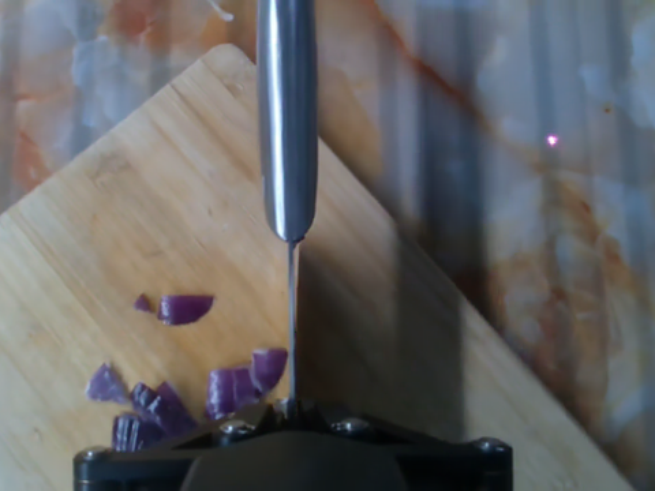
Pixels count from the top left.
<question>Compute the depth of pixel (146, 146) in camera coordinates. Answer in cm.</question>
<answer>~29.9 centimeters.</answer>
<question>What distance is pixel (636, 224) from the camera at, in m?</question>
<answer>~0.315 meters.</answer>
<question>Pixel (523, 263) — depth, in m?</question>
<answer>~0.311 meters.</answer>
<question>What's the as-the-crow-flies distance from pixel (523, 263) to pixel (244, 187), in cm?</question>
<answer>~14.3 centimeters.</answer>
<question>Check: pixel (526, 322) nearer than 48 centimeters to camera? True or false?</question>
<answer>True.</answer>
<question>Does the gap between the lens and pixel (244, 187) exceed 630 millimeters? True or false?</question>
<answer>False.</answer>
